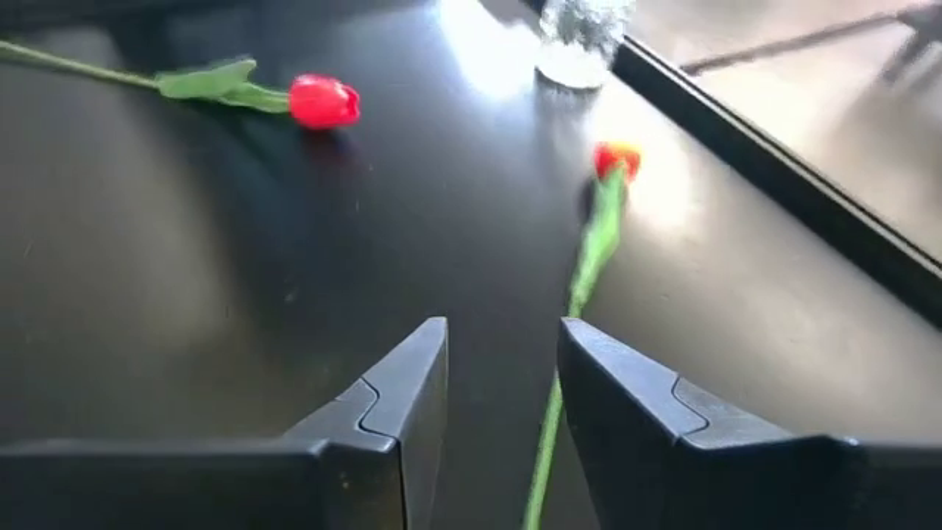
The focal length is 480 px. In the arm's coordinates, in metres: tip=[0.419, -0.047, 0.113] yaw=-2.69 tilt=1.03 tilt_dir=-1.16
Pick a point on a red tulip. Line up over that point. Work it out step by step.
Red tulip: pixel (326, 100)
Where the gripper would land: (470, 482)
Error right in the image ≈ -0.100 m
Error up in the image ≈ 0.223 m
Image right, in the arm's axes = (cos(yaw), sin(yaw)) = (cos(-2.69), sin(-2.69)) = (-0.900, -0.436)
Image up, in the arm's axes = (-sin(yaw), cos(yaw)) = (0.436, -0.900)
Move = error right × image right + error up × image up = -0.100 × (-0.900, -0.436) + 0.223 × (0.436, -0.900) = (0.187, -0.157) m
New position = tip + move = (0.419, -0.047) + (0.187, -0.157) = (0.606, -0.204) m
Length of the move = √(0.187² + (-0.157)²) = 0.244 m
Lined up before the move (within 0.02 m)? 0.244 ≥ 0.02, so no
